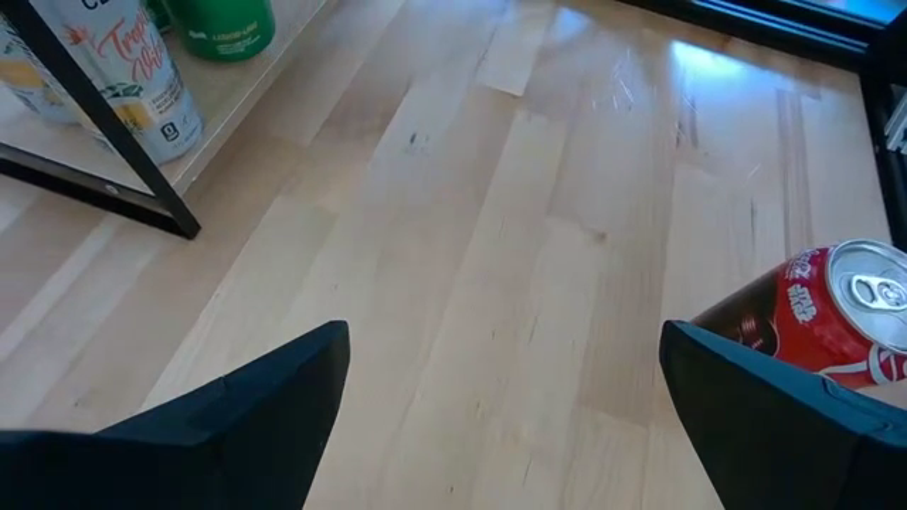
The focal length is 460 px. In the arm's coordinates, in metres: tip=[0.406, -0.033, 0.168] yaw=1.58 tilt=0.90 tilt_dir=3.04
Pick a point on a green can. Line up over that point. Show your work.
Green can: pixel (224, 27)
Where the gripper would land: (434, 452)
Gap right in the image ≈ -0.148 m
Gap up in the image ≈ 0.234 m
Image right, in the arm's axes = (cos(yaw), sin(yaw)) = (cos(1.58), sin(1.58)) = (-0.009, 1.000)
Image up, in the arm's axes = (-sin(yaw), cos(yaw)) = (-1.000, -0.009)
Move = gap right · image right + gap up · image up = -0.148 · (-0.009, 1.000) + 0.234 · (-1.000, -0.009) = (-0.233, -0.150) m
Goal = tip + move = (0.406, -0.033) + (-0.233, -0.150) = (0.173, -0.183) m
Distance to move = √((-0.233)² + (-0.150)²) = 0.277 m
Lined up already (within 0.02 m)? 0.277 ≥ 0.02, so no
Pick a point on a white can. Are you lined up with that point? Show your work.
White can: pixel (30, 94)
Where the gripper would land: (434, 452)
Gap right in the image ≈ -0.237 m
Gap up in the image ≈ 0.170 m
Image right, in the arm's axes = (cos(yaw), sin(yaw)) = (cos(1.58), sin(1.58)) = (-0.009, 1.000)
Image up, in the arm's axes = (-sin(yaw), cos(yaw)) = (-1.000, -0.009)
Move = gap right · image right + gap up · image up = -0.237 · (-0.009, 1.000) + 0.170 · (-1.000, -0.009) = (-0.168, -0.239) m
Goal = tip + move = (0.406, -0.033) + (-0.168, -0.239) = (0.238, -0.272) m
Distance to move = √((-0.168)² + (-0.239)²) = 0.292 m
Lined up (within 0.02 m)? 0.292 ≥ 0.02, so no
